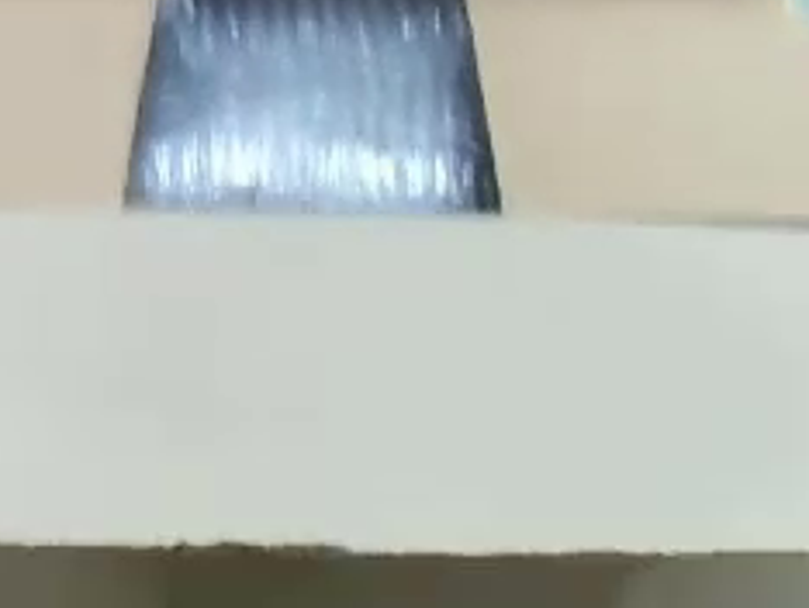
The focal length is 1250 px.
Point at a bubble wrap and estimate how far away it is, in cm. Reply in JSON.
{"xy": [312, 77], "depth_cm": 38.2}
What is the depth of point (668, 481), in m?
0.260
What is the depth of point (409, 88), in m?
0.379
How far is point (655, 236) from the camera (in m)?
0.331
